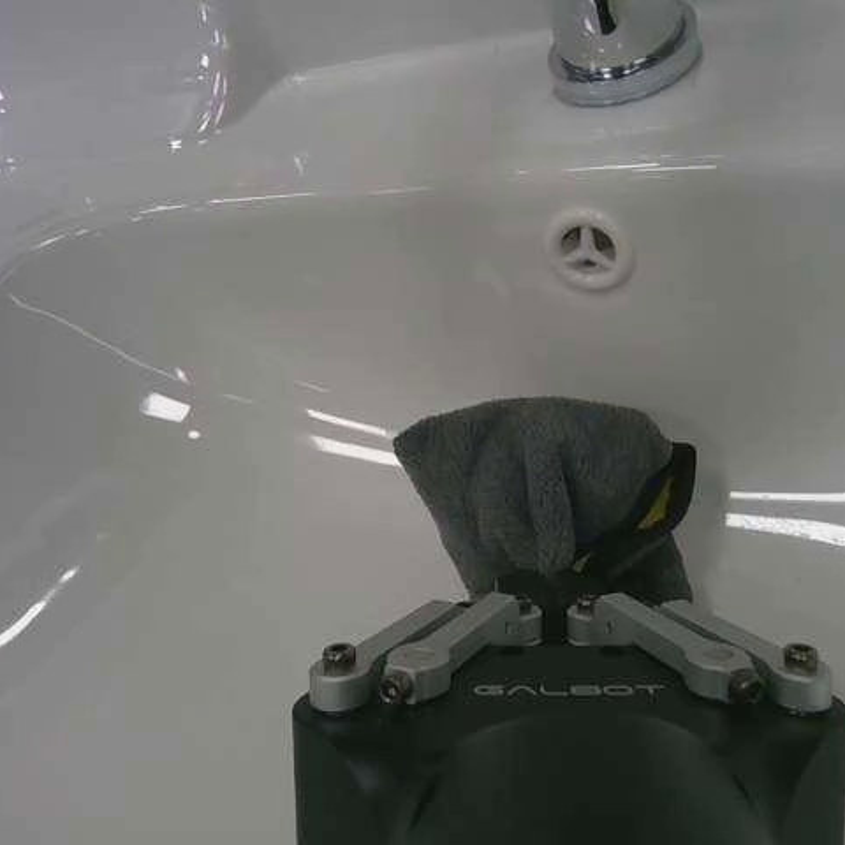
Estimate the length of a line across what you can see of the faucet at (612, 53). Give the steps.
Real size ≈ 5.0 cm
Endpoints: (548, 53), (701, 53)
Size in pixels = 701 - 548 = 153 px
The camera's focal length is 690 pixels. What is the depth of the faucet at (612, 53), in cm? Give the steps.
Depth = focal length · real size / size in pixels = 690 · 5.0 / 153 = 22.5 cm
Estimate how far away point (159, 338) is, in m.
0.303
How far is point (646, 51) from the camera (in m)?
0.212
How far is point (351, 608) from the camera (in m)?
0.268
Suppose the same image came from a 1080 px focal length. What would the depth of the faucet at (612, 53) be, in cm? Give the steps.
Depth = focal length · real size / size in pixels = 1080 · 5.0 / 153 = 35.3 cm
